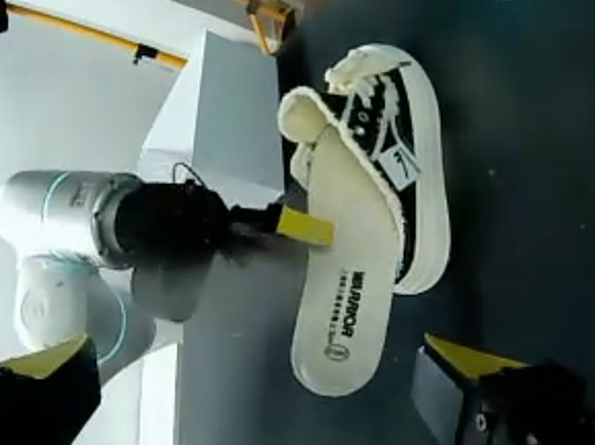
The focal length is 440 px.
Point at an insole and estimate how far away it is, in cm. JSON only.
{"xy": [342, 322], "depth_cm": 29.3}
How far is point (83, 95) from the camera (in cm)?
190.8
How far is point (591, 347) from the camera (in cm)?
19.7
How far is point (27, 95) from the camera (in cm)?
177.2
